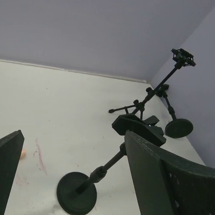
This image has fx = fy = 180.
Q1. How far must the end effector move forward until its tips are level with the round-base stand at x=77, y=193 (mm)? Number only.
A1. 59

